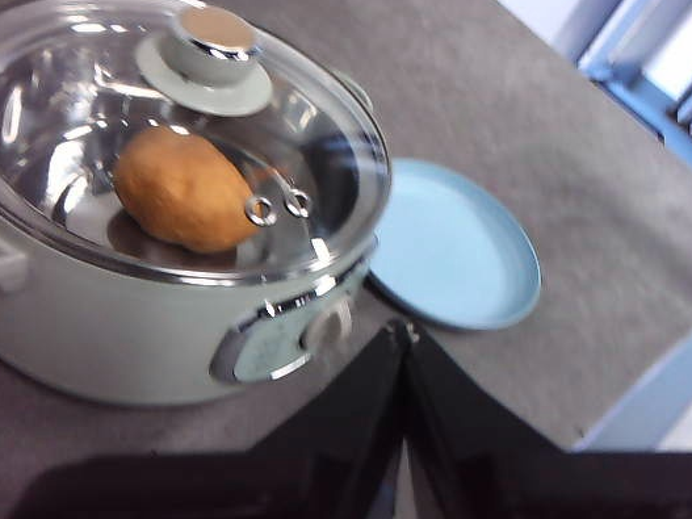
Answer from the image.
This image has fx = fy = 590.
<question>Should the hand be moved left or right to match up with the brown-orange potato at (184, 188)?</question>
<answer>left</answer>
<question>Measured only along the gripper's pointing direction, how far away from the fingertips is the brown-orange potato at (184, 188)? Report lengths in millimetres.</question>
<answer>about 214 millimeters</answer>
<question>How far away from the fingertips is the steamer at (130, 296)? Report lengths in millimetres.</question>
<answer>about 180 millimeters</answer>
